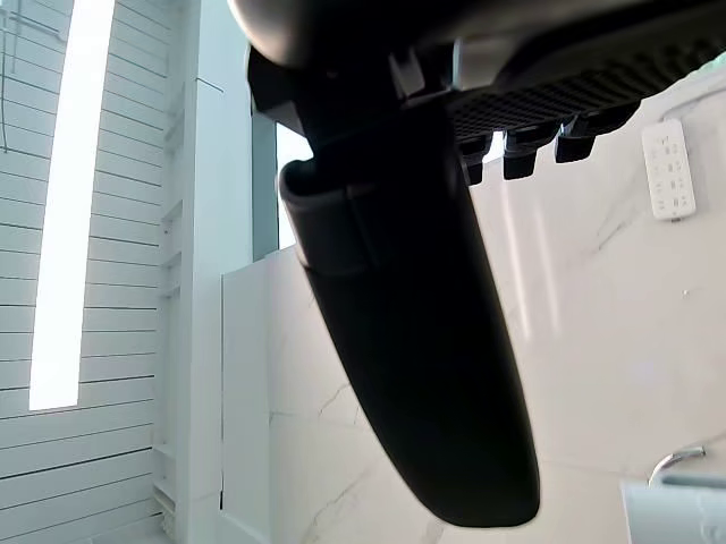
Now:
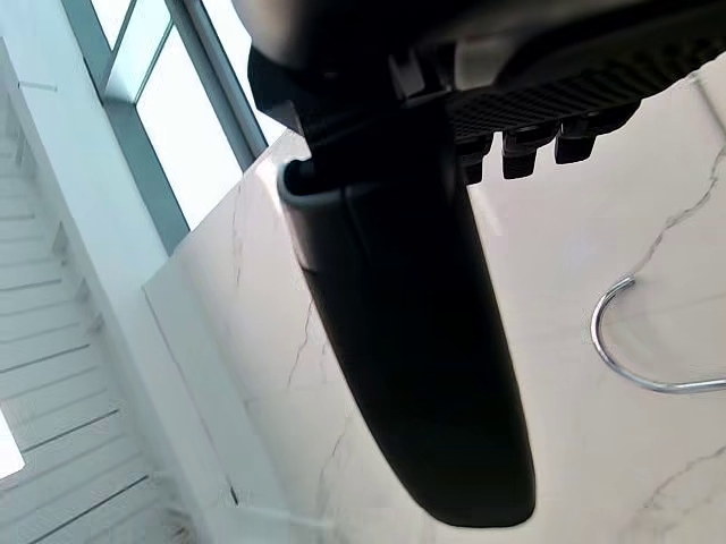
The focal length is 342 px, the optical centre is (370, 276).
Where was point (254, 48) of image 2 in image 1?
on the gripper
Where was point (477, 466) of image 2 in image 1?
on the gripper
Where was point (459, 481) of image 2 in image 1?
on the gripper
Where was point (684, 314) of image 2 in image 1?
out of view
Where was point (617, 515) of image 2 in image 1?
out of view
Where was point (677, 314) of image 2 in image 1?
out of view
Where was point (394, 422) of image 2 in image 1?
on the gripper
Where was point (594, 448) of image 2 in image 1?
out of view
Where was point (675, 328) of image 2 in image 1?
out of view
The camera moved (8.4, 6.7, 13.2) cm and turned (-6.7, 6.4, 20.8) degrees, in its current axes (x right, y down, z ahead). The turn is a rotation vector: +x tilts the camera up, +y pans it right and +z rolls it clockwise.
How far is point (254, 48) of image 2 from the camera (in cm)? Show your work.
Match in image 1: it moves with the camera, so can't triangulate
Estimated depth: about 4.6 cm
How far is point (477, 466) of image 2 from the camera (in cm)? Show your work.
Match in image 1: it moves with the camera, so can't triangulate
Estimated depth: about 6.2 cm
